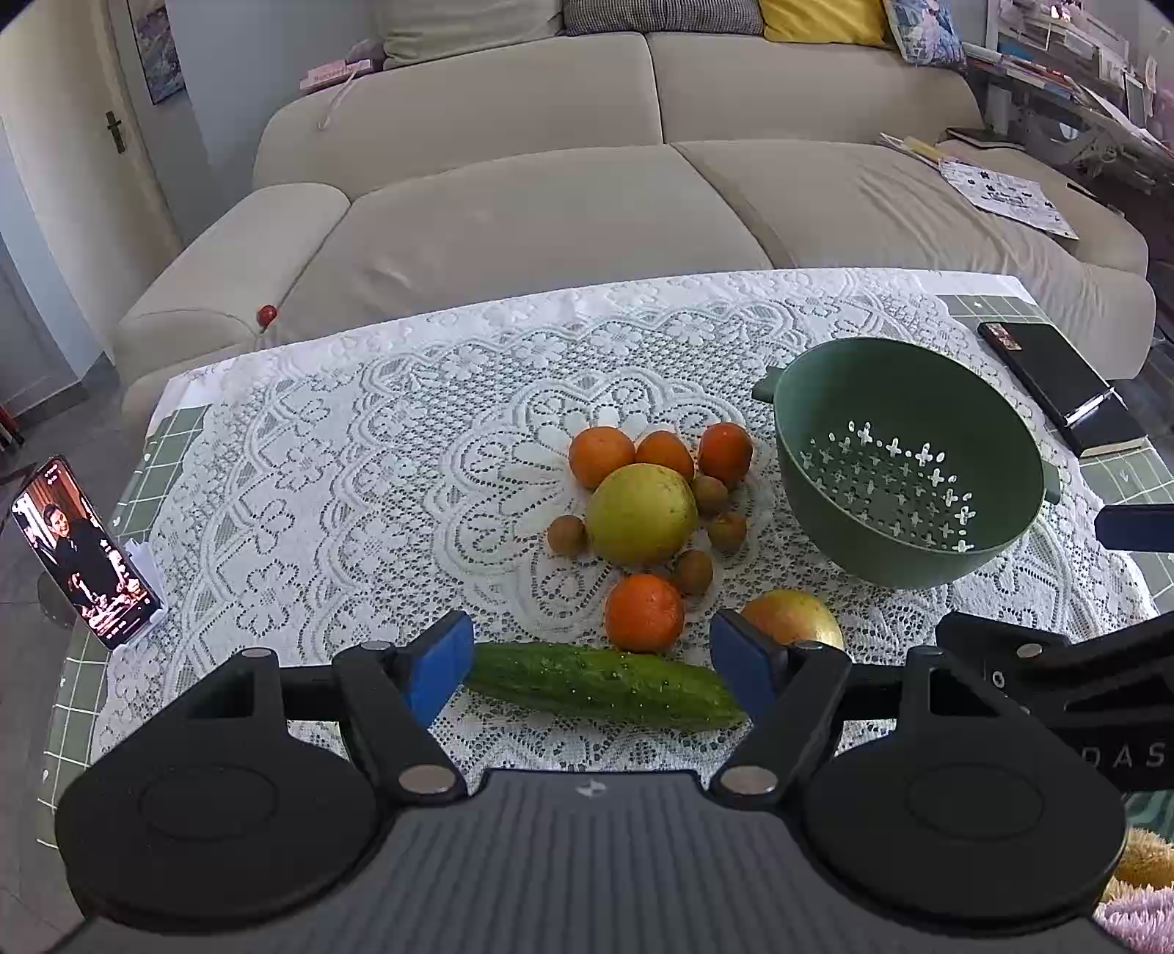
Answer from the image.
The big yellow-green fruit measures 2.7 inches across.
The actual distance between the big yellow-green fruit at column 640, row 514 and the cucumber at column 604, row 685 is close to 4.0 inches.
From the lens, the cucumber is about 10.6 inches away.
